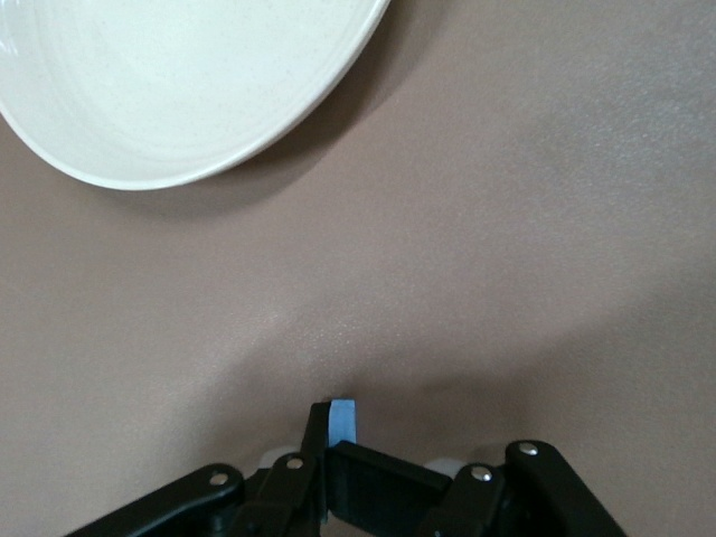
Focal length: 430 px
| the blue letter located at (344, 417) ↔ the point at (661, 355) distance | 4 in |
| distance between the point at (642, 471) and the point at (595, 55) | 5 in |
| the blue letter located at (344, 417) depth from viewpoint | 6 in |
